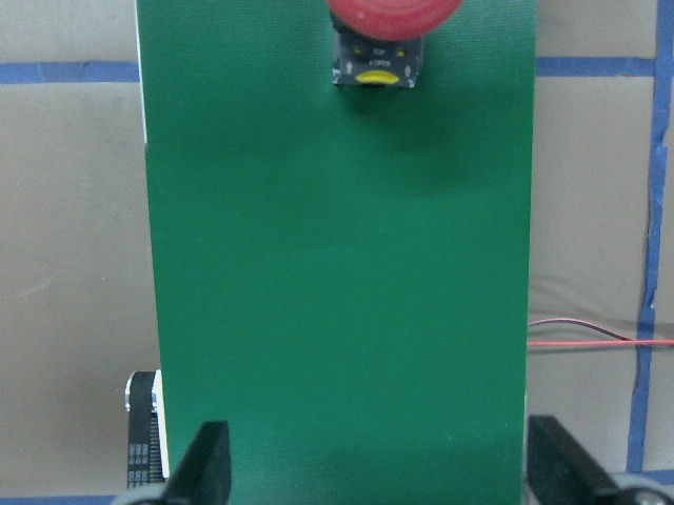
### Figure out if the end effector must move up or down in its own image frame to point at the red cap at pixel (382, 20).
up

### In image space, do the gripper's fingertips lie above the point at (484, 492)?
yes

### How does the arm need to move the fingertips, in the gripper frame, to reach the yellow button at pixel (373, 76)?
left 0.001 meters, up 0.117 meters, forward 0.017 meters

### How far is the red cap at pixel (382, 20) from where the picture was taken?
0.131 meters

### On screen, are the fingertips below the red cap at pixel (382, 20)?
yes

